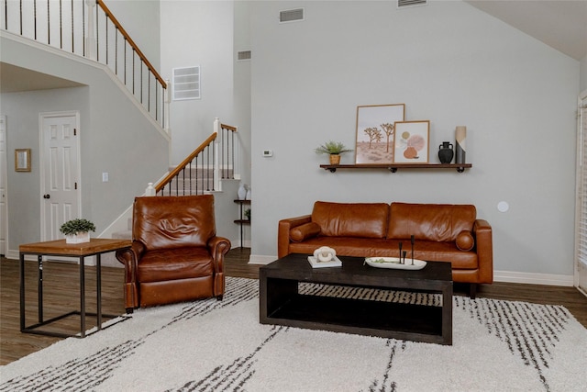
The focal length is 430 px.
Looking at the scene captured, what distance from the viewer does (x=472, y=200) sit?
4.95 m

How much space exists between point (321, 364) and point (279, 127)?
3725 millimetres

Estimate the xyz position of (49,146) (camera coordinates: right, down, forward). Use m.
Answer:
(-3.51, -0.71, 6.21)

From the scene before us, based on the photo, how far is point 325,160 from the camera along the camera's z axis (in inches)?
218

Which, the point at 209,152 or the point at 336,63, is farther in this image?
the point at 209,152

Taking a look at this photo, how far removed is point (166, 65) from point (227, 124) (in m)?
2.01

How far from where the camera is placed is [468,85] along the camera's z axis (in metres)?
4.95

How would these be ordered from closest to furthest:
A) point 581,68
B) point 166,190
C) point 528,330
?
point 528,330
point 581,68
point 166,190

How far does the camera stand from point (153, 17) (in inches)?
329

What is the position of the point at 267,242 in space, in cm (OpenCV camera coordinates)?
(-35, 63, 582)

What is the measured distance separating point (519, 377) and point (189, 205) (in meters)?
3.17

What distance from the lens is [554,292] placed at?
4.37m

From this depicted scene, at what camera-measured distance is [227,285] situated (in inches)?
180

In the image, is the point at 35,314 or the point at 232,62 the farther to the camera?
the point at 232,62

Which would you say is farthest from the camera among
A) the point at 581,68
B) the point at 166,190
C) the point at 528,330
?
the point at 166,190

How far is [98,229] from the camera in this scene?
605cm

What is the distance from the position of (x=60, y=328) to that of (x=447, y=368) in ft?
9.06

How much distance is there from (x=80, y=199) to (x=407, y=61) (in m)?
4.67

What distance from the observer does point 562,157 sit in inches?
184

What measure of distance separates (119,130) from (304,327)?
4.67 m

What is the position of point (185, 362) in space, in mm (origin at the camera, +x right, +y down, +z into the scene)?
(-644, 992, 2580)

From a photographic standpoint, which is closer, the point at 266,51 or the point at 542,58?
the point at 542,58

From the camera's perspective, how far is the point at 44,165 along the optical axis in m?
6.27
